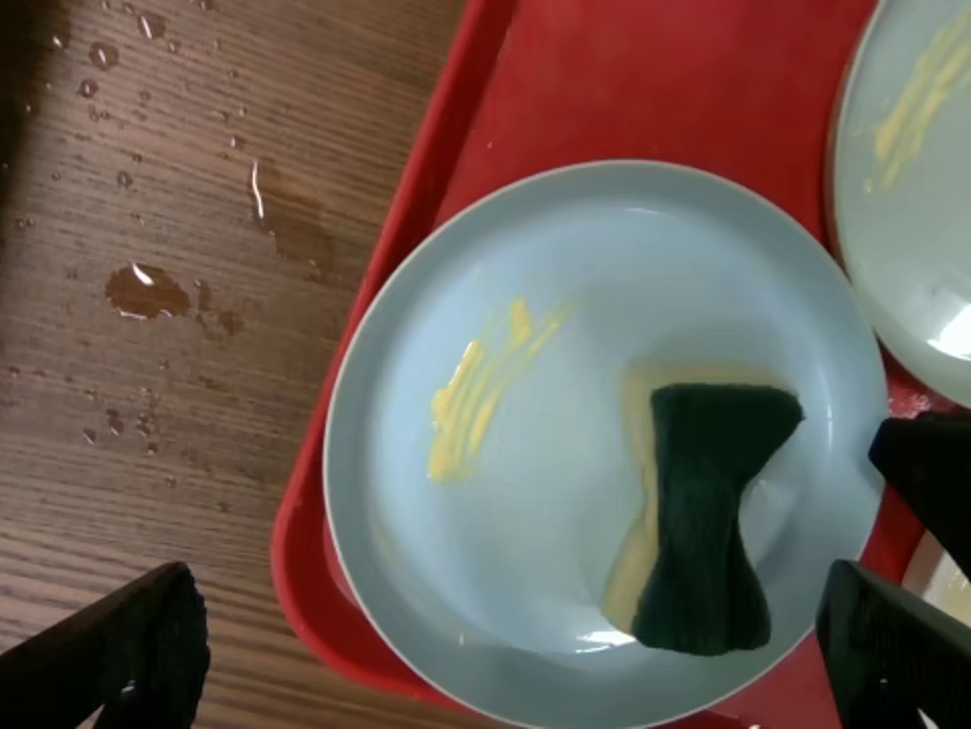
<question>Estimate the straight-line distance from the gripper tips to the sponge located at (684, 600).</question>
<answer>12.7 centimeters</answer>
<question>Estimate the straight-line distance from the gripper tips to the tray located at (688, 82).</question>
<answer>18.6 centimeters</answer>
